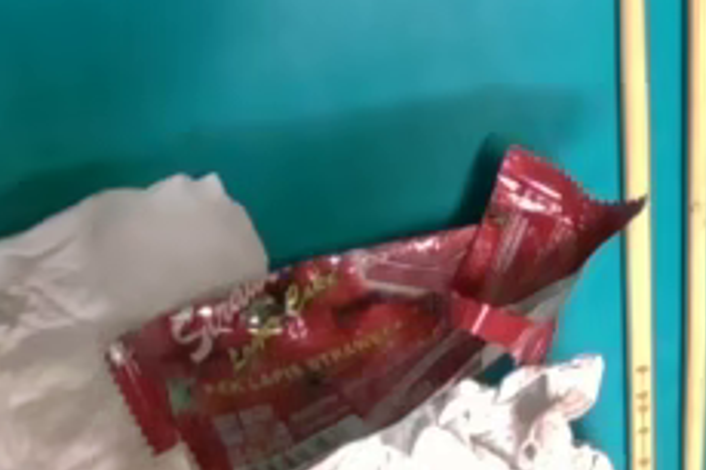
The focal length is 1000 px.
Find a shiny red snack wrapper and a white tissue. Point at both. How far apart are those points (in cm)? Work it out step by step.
Shiny red snack wrapper: pixel (283, 367), depth ≈ 25.5 cm
White tissue: pixel (127, 256), depth ≈ 25.7 cm
Offset across the image ≈ 5.0 cm
Depth offset = 25.7 - 25.5 = 0.2 cm
Distance = sqrt(offset across the image^2 + depth offset^2) = sqrt(5.0^2 + 0.2^2) = 5.0 cm
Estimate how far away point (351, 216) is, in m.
0.280
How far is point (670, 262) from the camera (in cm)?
30.7
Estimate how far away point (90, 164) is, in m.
0.261
